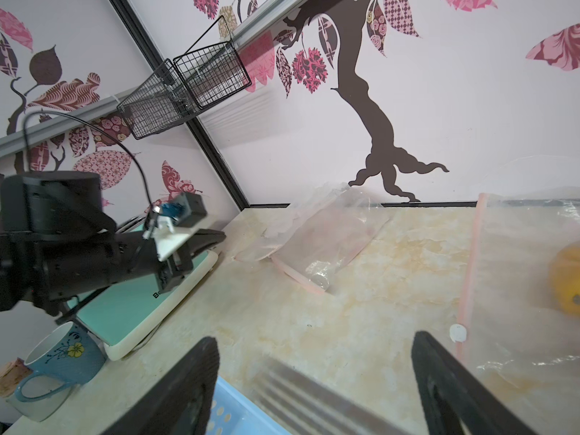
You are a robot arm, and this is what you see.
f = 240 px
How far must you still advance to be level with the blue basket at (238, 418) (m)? Roughly 0.102 metres.
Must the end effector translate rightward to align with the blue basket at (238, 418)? No.
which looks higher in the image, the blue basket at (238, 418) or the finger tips The finger tips.
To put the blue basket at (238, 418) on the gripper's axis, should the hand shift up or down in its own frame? Down.
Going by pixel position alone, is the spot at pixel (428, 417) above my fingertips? No.
